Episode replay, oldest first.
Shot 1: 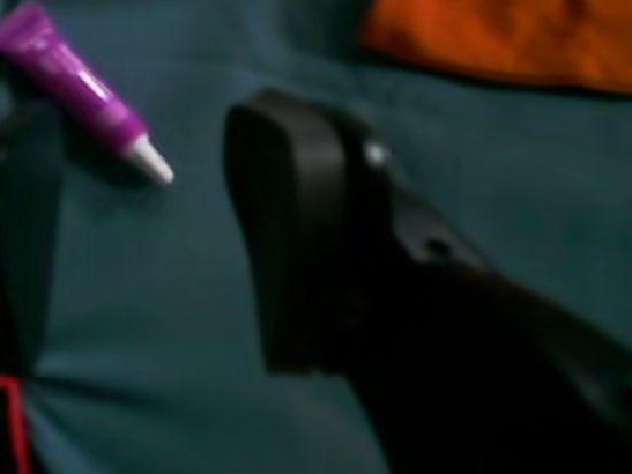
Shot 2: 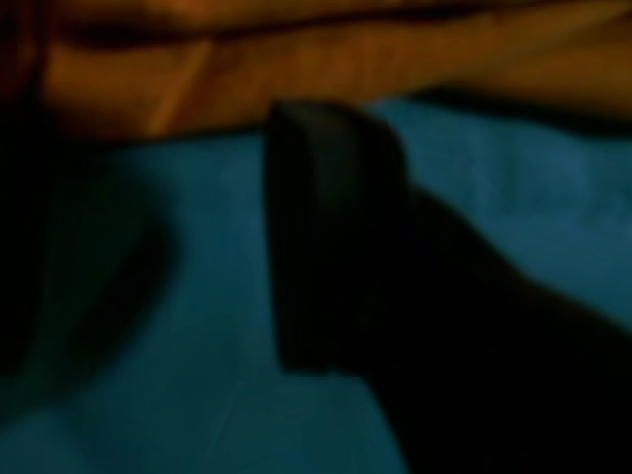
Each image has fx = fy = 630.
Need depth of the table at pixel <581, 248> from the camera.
About 6.7 inches.
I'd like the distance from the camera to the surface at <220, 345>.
Roughly 4.9 inches from the viewpoint.
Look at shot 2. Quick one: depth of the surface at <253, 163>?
Depth: 4.9 inches.
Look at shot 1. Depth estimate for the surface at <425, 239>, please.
Depth: 3.2 inches.
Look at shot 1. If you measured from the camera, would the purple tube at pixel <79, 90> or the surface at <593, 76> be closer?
Closer: the purple tube at pixel <79, 90>
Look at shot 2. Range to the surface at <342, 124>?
The depth is 3.4 inches.
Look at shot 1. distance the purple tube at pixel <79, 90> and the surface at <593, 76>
Best guess: 7.6 inches.
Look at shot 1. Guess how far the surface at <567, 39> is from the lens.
The depth is 10.4 inches.
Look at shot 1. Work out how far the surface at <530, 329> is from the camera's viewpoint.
Roughly 2.6 inches from the viewpoint.
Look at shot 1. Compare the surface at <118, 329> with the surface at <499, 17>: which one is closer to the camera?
That's the surface at <118, 329>.
